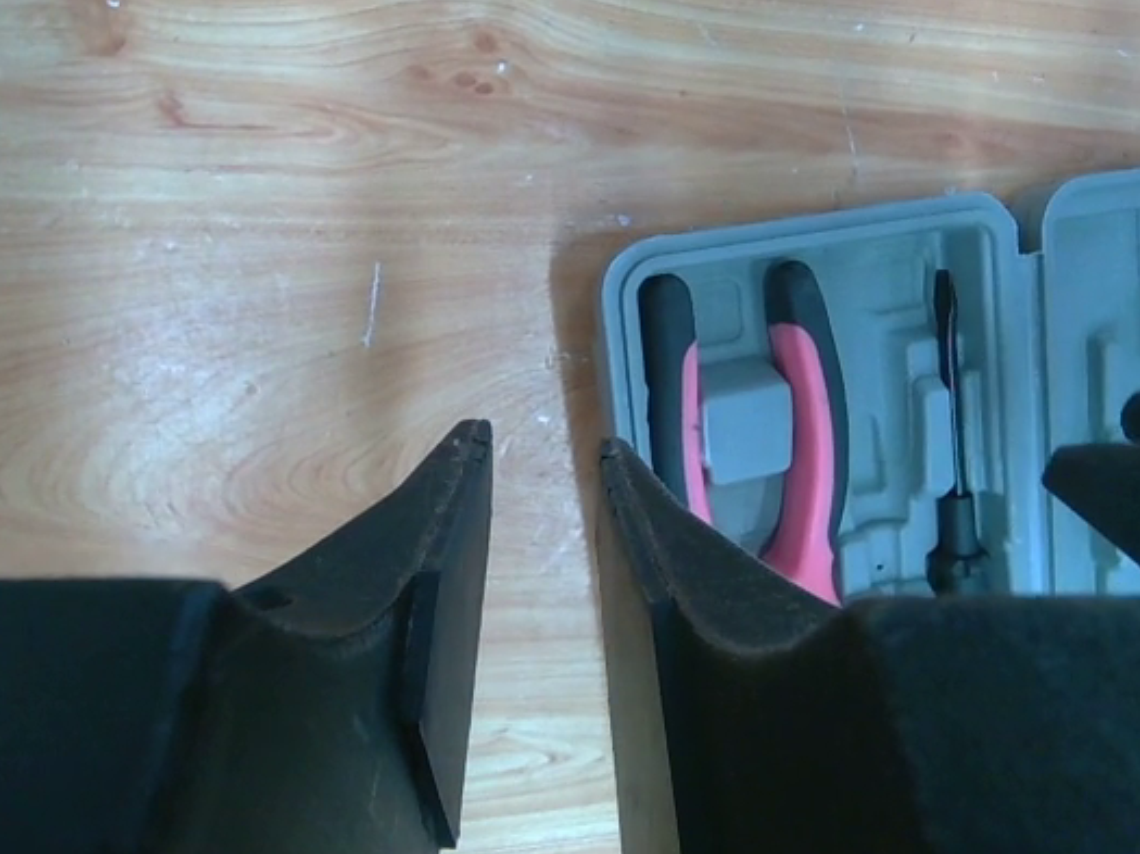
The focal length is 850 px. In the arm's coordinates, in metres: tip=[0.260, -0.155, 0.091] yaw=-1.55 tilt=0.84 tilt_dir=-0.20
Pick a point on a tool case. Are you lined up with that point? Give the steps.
Tool case: at (1088, 283)
Spot straight below the gripper: (472, 395)
Offset right in the picture ≈ 0.193 m
Offset up in the picture ≈ 0.035 m
Picture right, in the arm's axes = (cos(yaw), sin(yaw)) = (cos(-1.55), sin(-1.55)) = (0.021, -1.000)
Picture up, in the arm's axes = (-sin(yaw), cos(yaw)) = (1.000, 0.021)
Move = offset right × picture right + offset up × picture up = 0.193 × (0.021, -1.000) + 0.035 × (1.000, 0.021) = (0.039, -0.192) m
New position = tip + move = (0.260, -0.155) + (0.039, -0.192) = (0.299, -0.347) m
Distance to move = √(0.039² + (-0.192)²) = 0.196 m
Lined up (within 0.02 m)? 0.196 ≥ 0.02, so no
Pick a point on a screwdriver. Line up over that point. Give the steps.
Screwdriver: at (958, 557)
Spot straight below the gripper: (472, 395)
Offset right in the picture ≈ 0.142 m
Offset up in the picture ≈ -0.047 m
Picture right, in the arm's axes = (cos(yaw), sin(yaw)) = (cos(-1.55), sin(-1.55)) = (0.021, -1.000)
Picture up, in the arm's axes = (-sin(yaw), cos(yaw)) = (1.000, 0.021)
Move = offset right × picture right + offset up × picture up = 0.142 × (0.021, -1.000) + (-0.047) × (1.000, 0.021) = (-0.044, -0.143) m
New position = tip + move = (0.260, -0.155) + (-0.044, -0.143) = (0.216, -0.298) m
Distance to move = √((-0.044)² + (-0.143)²) = 0.150 m
Lined up to begin with (within 0.02 m)? 0.150 ≥ 0.02, so no
